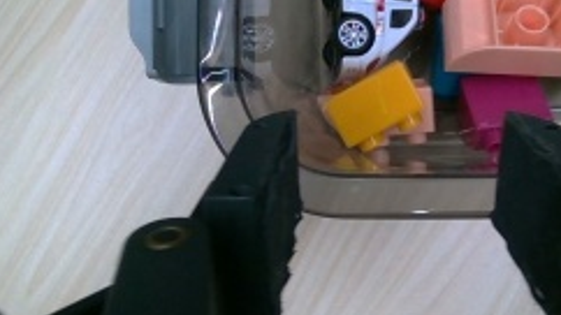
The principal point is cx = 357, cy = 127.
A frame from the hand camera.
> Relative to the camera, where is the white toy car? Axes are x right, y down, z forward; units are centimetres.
0.5, -5.2, 20.7
